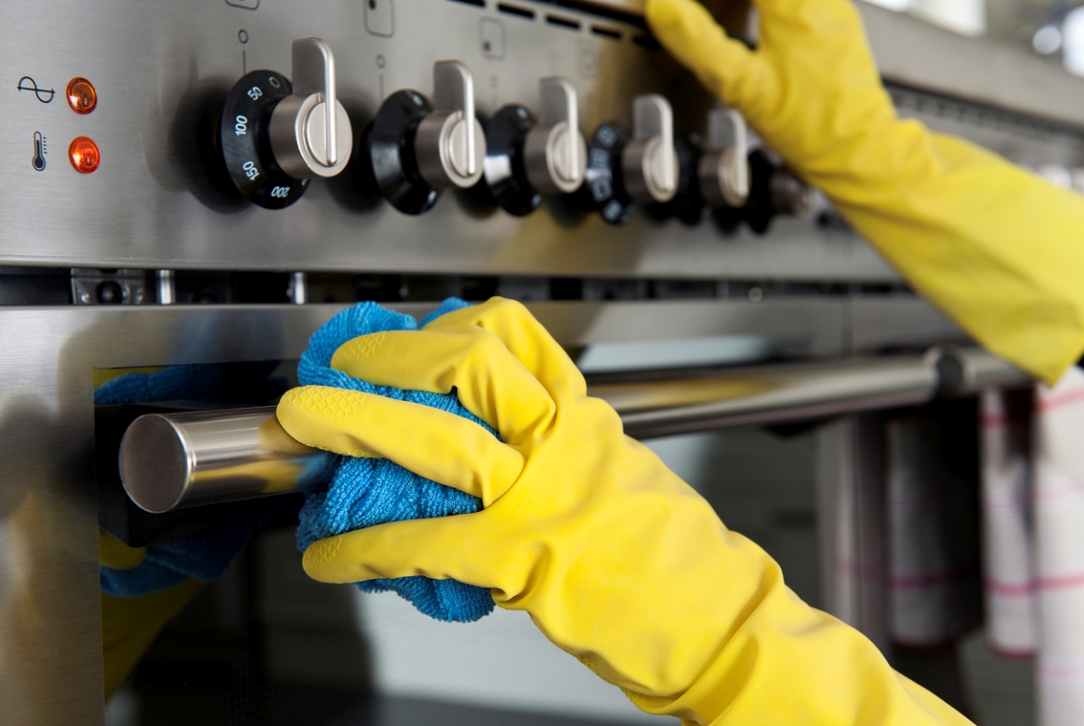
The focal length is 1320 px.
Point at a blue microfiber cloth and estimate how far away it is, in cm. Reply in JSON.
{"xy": [384, 476], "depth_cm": 47.4}
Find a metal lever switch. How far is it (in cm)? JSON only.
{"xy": [311, 116], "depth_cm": 48.3}
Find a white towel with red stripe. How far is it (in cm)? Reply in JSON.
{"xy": [1008, 522], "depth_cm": 93.9}
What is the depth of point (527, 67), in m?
0.629
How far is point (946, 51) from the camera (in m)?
0.913
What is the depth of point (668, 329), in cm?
71.9
